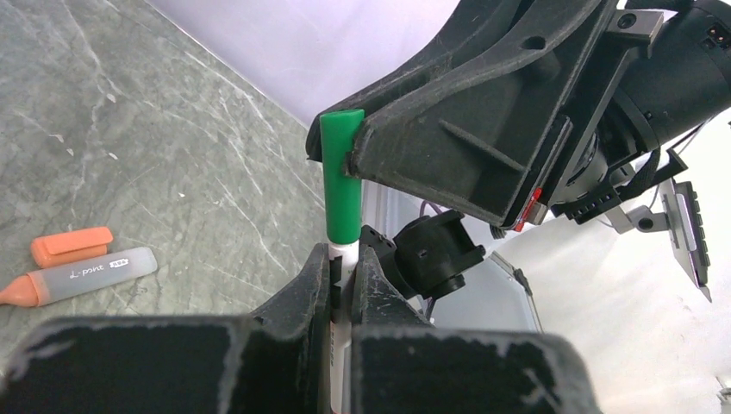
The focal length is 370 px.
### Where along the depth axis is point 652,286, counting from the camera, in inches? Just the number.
49.4

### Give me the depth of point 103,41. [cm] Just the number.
40.2

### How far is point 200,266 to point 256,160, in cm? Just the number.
17.6

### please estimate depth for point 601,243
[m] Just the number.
1.099

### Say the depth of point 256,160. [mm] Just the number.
474

